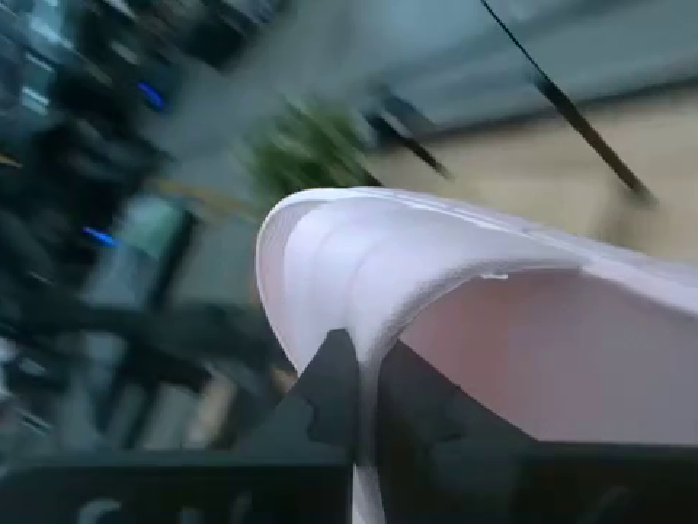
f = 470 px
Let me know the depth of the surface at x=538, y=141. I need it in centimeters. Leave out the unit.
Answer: 53.9
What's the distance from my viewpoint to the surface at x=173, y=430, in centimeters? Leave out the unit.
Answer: 99.3
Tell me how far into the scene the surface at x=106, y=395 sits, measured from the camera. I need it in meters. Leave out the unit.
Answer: 1.030
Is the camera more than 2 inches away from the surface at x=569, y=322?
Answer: yes
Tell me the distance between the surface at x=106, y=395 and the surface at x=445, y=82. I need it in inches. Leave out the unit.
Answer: 72.5
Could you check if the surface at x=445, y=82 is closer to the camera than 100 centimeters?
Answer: no
